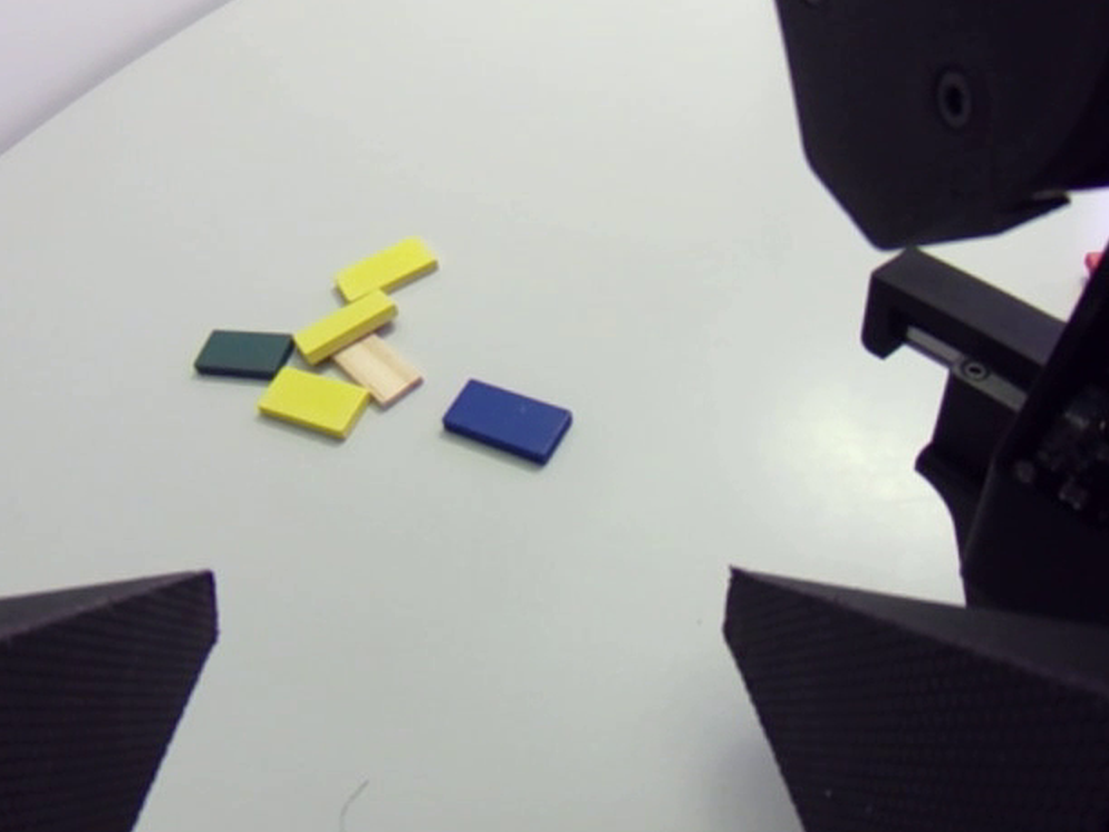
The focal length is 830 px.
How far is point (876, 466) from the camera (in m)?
0.25
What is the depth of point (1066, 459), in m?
0.08
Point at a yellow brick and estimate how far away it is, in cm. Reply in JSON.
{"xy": [399, 263], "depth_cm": 35.4}
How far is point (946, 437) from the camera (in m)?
0.16
